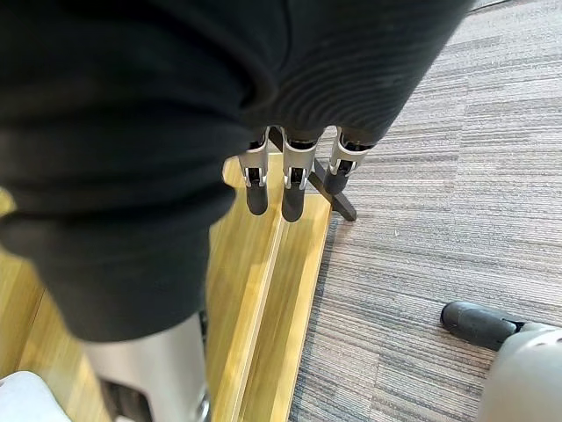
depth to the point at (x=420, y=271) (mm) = 518
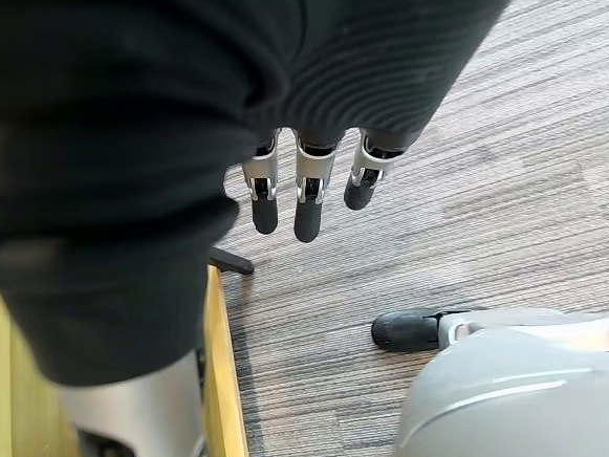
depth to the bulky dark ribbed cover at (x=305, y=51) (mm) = 54
